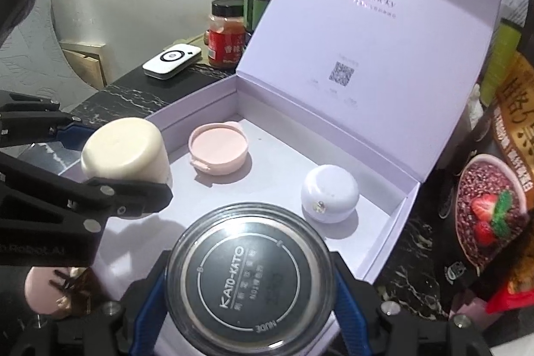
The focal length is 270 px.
Q: Does the black KATO-KATO lid need to move down or up in the image so that it reaches the white round case at x=331, y=193?
A: up
Q: If the robot picked up the pink round case at x=218, y=148, would it need to carry it left or right to reach the white round case at x=331, y=193?
A: right
Q: Is the pink round case at x=218, y=148 slimmer than 10 centimeters?
A: yes
Q: Reply with right or left: which side of the black KATO-KATO lid is the cream round case at x=125, y=154 on in the image?
A: left
Q: To reach the pink round case at x=218, y=148, which vertical direction in the picture must the black KATO-KATO lid travel?
A: up
Q: Given a 10 centimeters finger opening, is the white round case at x=331, y=193 too wide?
A: no
